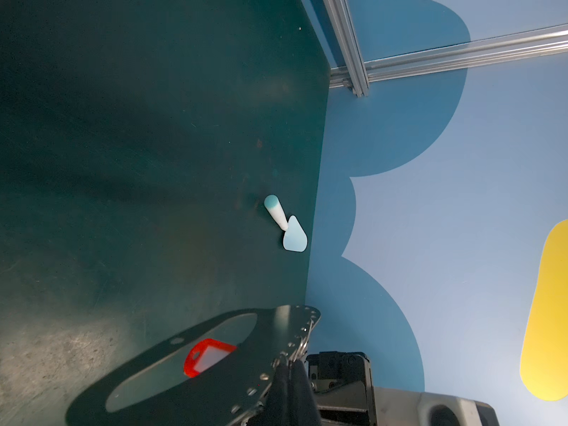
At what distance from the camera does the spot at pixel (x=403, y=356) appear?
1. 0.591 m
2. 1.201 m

1.

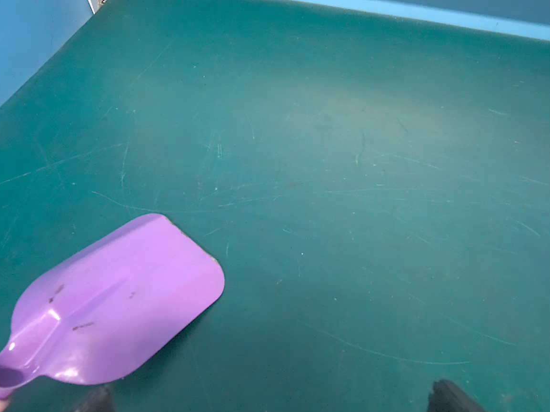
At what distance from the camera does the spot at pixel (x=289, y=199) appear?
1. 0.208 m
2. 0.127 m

1.

